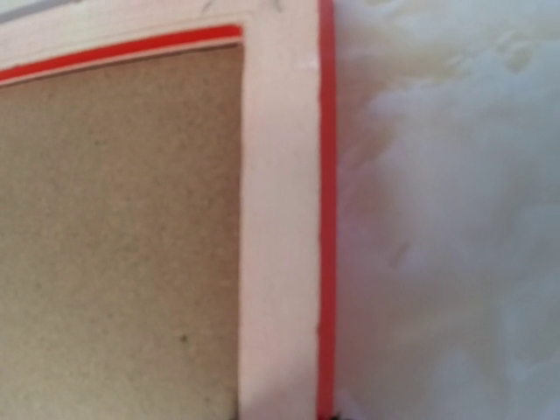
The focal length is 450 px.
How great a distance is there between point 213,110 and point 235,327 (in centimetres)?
5.2

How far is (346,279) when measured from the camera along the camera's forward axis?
3.88 inches

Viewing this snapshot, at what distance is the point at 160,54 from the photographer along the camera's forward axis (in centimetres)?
11.4

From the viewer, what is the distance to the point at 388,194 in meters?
0.10

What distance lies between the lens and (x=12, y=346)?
0.12m

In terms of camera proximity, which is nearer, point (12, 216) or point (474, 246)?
point (474, 246)

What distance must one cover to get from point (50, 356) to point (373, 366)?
0.09 meters

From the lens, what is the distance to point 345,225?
0.10 meters

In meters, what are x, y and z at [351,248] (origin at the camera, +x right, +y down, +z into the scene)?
(0.017, 0.008, 0.098)

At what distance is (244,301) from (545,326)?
2.60 inches

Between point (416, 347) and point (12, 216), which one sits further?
point (12, 216)

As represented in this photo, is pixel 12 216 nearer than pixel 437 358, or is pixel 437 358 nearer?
pixel 437 358

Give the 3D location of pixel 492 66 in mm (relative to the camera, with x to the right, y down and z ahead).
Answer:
(48, -32, 91)

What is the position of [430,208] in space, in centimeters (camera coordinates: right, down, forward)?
(3.3, 0.0, 9.3)

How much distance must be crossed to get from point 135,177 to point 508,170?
0.291 feet

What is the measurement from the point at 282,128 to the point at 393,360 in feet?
0.19

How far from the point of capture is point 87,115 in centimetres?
11.9

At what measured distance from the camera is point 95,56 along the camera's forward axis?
11.9cm

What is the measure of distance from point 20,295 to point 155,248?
0.171ft

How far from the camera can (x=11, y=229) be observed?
125 millimetres

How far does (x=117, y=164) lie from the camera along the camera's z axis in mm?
113
